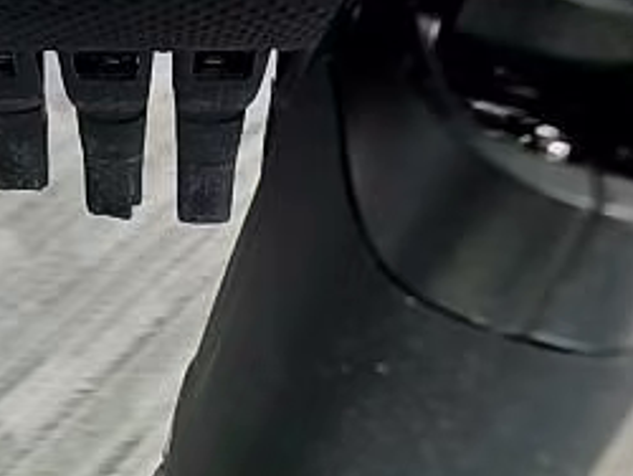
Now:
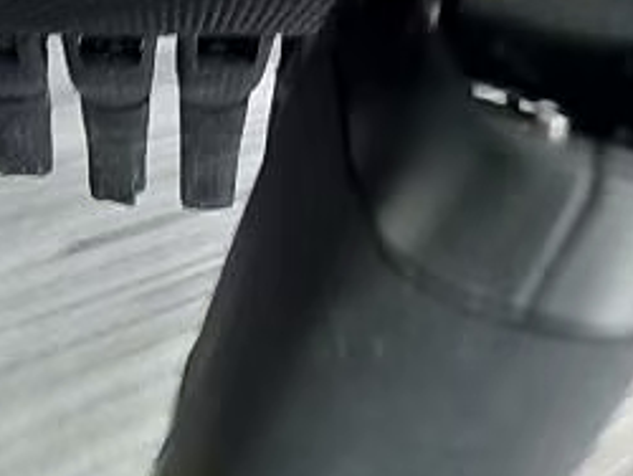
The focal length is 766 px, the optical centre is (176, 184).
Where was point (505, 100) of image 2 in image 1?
on the gripper
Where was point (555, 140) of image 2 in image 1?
on the gripper
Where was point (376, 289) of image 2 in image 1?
on the gripper
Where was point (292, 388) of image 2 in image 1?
on the gripper
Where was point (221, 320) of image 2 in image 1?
on the gripper
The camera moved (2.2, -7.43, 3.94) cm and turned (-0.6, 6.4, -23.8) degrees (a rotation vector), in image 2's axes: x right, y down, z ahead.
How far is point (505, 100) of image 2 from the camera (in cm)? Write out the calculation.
In image 1: it moves with the camera, so can't triangulate
Estimated depth ≈ 5.8 cm
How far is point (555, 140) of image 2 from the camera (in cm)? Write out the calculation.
In image 1: it moves with the camera, so can't triangulate
Estimated depth ≈ 4.9 cm
